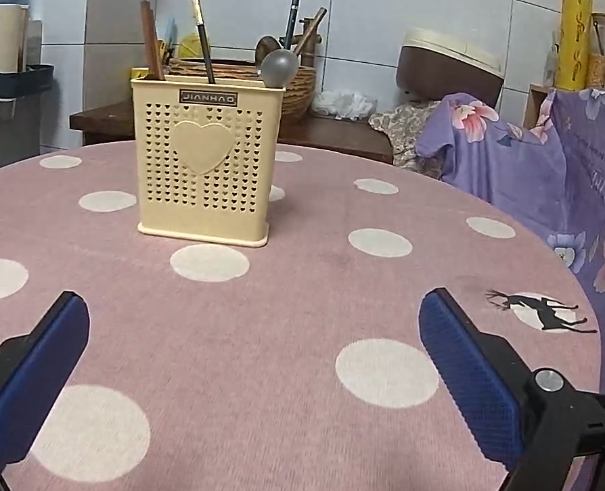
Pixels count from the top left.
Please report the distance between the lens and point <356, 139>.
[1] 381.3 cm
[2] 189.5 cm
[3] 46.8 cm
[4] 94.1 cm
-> [4] 94.1 cm
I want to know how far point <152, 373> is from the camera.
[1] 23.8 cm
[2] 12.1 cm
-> [1] 23.8 cm
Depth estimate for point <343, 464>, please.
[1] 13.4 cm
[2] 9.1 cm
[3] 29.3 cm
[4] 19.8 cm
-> [4] 19.8 cm
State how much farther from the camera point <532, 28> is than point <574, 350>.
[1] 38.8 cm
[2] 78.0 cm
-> [2] 78.0 cm
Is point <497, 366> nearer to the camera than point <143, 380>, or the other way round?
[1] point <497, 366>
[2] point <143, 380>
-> [1] point <497, 366>
